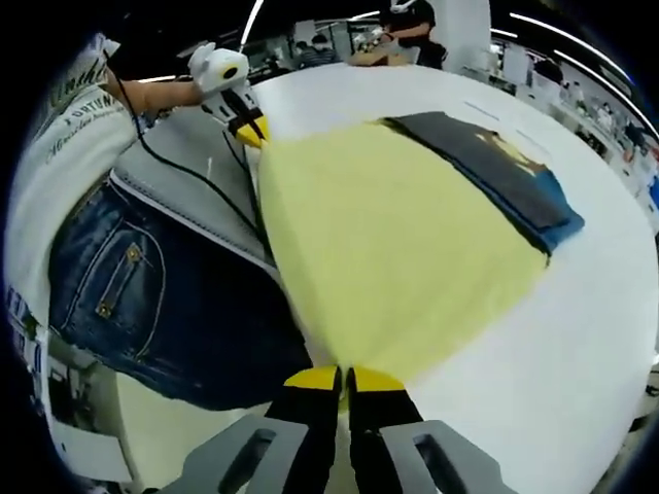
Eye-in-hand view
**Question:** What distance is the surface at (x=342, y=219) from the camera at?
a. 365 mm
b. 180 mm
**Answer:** b

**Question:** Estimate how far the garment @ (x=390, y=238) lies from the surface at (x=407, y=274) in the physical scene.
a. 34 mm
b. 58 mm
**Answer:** a

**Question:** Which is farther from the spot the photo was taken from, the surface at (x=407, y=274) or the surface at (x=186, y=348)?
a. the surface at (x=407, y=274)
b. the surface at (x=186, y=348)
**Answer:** b

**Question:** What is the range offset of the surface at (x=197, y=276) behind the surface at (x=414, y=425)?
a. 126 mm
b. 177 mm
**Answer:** a

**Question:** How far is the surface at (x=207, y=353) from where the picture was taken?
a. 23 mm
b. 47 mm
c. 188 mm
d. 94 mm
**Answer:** c

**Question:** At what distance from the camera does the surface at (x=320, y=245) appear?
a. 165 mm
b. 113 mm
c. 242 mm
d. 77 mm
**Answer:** a

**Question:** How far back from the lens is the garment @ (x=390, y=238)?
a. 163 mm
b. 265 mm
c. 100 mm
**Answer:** a

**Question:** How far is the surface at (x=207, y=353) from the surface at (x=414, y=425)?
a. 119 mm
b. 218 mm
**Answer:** b

